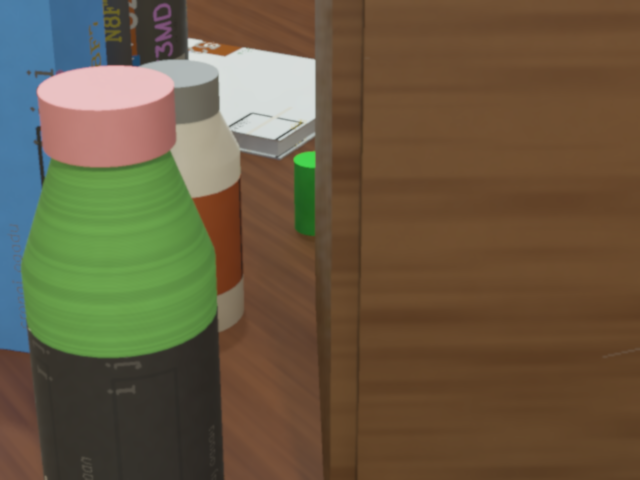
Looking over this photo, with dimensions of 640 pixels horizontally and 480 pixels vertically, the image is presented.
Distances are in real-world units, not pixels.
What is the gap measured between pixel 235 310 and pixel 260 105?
206mm

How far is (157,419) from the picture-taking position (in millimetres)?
301

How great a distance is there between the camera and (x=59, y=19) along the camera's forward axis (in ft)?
1.319

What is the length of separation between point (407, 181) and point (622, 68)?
51 millimetres

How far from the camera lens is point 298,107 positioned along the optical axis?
2.142 ft

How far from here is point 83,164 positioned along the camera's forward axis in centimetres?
28.0

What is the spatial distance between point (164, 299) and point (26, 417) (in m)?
0.149

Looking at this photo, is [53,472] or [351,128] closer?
[351,128]

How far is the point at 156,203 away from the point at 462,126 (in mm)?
70

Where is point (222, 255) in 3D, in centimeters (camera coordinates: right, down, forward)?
(-3.4, 0.5, 45.7)

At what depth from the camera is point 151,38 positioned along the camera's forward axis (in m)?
0.537

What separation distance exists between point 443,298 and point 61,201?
0.088m

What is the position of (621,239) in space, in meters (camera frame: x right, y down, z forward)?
(0.067, 0.000, 0.286)

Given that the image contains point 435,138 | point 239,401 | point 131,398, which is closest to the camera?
point 435,138

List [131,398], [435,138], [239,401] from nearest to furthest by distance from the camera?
[435,138] < [131,398] < [239,401]

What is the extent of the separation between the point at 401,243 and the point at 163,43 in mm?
282

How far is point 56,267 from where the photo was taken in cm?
28.8

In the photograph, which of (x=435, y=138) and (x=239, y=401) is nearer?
(x=435, y=138)

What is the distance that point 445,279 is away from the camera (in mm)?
290

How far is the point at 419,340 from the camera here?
296 mm

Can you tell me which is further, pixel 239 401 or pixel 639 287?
pixel 239 401

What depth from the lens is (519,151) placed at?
277 millimetres

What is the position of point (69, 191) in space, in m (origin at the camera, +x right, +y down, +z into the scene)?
(-0.055, -0.011, 0.285)
